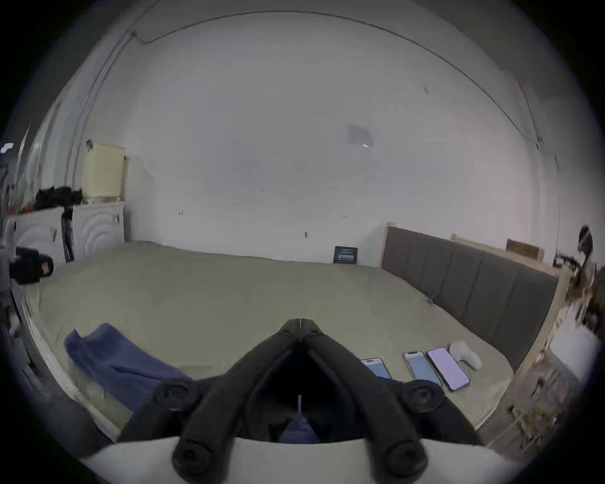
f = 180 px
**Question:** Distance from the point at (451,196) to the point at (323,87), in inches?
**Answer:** 58 inches

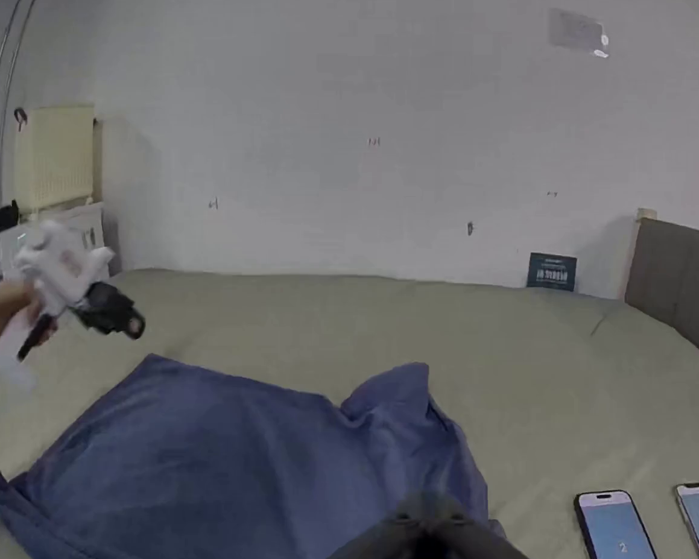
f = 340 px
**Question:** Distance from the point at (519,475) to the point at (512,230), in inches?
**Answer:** 37 inches

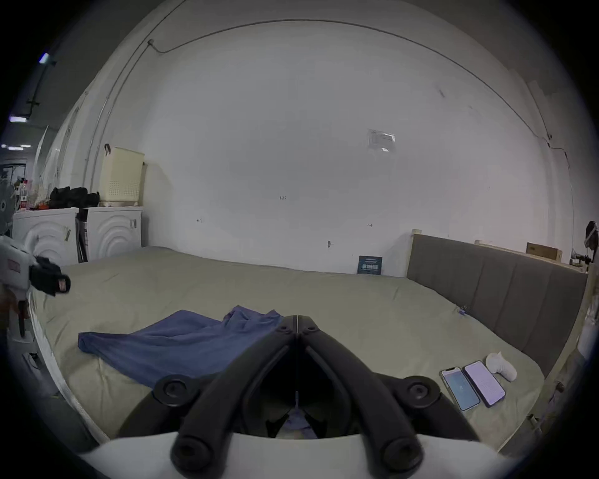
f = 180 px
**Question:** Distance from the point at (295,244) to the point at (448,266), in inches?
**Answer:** 36 inches

